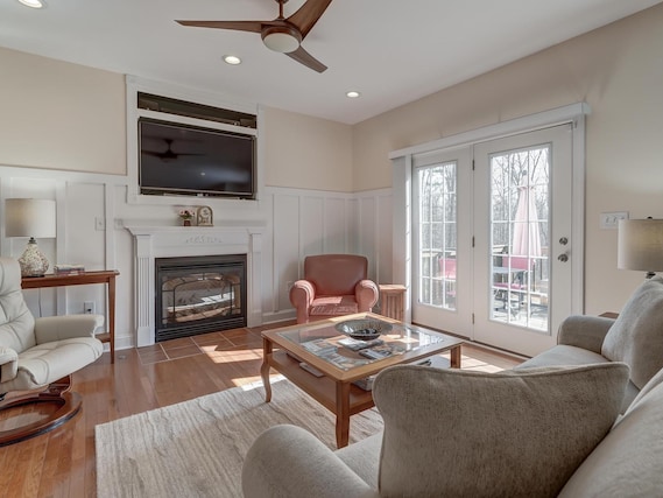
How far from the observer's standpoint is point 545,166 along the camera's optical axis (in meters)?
2.94

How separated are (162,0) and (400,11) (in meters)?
1.64

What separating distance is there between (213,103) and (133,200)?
1.40 m

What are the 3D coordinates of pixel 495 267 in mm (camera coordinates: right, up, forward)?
(1611, -181, 3344)

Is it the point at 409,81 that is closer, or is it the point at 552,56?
the point at 552,56

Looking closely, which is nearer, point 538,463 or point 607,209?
point 538,463

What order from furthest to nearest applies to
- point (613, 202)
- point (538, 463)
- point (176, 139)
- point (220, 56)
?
point (176, 139), point (220, 56), point (613, 202), point (538, 463)

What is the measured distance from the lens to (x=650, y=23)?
2351 millimetres

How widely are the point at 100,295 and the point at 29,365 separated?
166 centimetres

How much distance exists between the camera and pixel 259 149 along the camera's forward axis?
4339 mm

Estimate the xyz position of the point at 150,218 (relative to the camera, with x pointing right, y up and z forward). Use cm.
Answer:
(-189, 32, 374)

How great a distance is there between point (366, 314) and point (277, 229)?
6.93ft

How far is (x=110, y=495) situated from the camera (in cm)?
157

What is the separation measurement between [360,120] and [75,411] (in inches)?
173

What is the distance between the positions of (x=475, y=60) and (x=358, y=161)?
2184mm

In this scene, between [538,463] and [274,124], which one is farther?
[274,124]

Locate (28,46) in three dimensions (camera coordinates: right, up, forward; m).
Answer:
(-2.56, 1.72, 3.06)

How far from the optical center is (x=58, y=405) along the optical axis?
237 cm

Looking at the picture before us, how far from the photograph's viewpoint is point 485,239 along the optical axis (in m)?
3.39

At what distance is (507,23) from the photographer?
2.58 metres

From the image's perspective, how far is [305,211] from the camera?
474 cm

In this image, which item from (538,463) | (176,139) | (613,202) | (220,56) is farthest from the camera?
(176,139)

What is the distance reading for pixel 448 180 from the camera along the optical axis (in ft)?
12.4
